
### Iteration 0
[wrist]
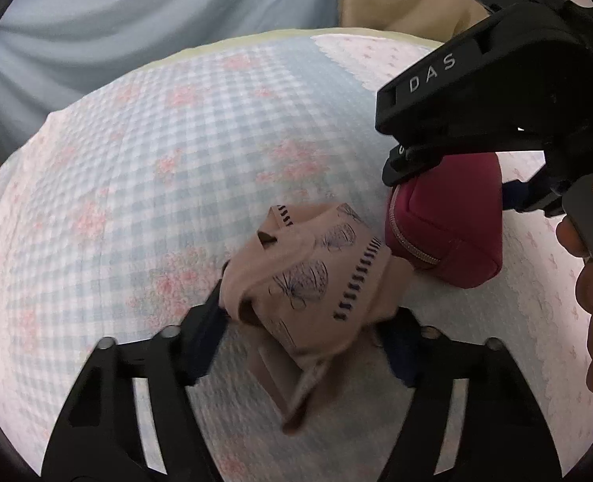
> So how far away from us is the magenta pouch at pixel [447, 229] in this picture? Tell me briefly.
Close to 0.096 meters.
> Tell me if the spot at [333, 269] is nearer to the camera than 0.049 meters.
No.

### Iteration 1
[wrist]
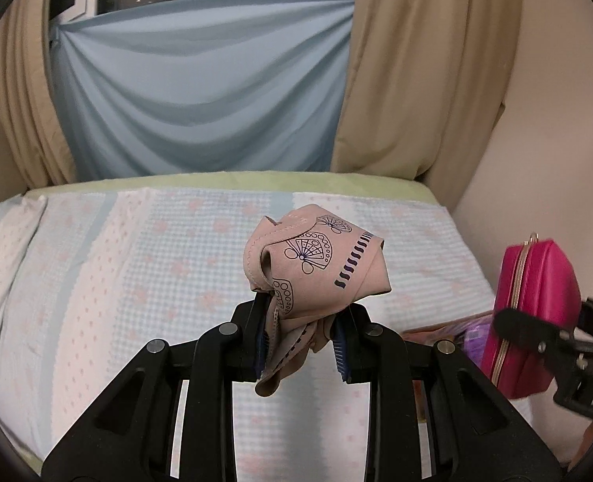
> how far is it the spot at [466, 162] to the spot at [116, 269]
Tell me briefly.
Estimated: 1.175 meters.
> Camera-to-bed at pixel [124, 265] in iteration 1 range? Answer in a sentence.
It's roughly 0.513 meters from the lens.
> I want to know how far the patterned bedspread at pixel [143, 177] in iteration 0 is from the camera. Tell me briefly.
Around 0.157 meters.
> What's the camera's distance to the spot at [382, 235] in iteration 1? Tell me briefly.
About 0.653 meters.
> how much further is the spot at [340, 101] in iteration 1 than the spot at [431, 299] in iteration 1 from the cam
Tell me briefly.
Roughly 0.247 meters farther from the camera.
